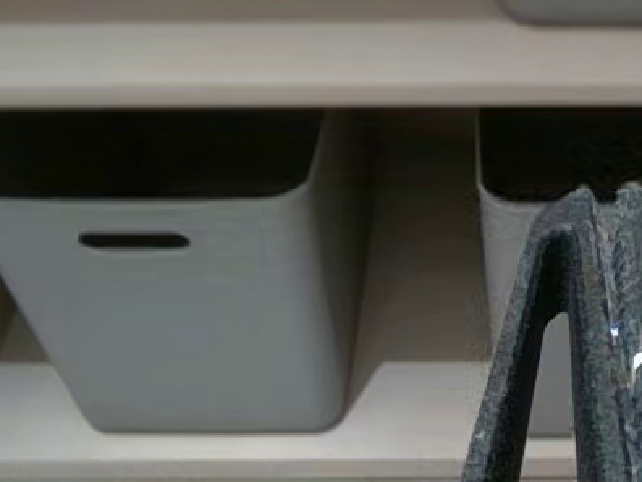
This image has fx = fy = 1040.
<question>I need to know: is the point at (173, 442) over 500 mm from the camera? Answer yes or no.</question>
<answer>Yes</answer>
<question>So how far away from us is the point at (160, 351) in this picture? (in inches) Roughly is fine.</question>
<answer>About 35 in</answer>
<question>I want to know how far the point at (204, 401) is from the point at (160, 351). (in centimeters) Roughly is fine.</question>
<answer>About 8 cm</answer>
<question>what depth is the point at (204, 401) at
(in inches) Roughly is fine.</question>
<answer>About 37 in</answer>
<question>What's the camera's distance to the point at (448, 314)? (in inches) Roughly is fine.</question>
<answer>About 41 in</answer>
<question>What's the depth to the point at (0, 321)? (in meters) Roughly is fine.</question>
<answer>About 1.08 m</answer>
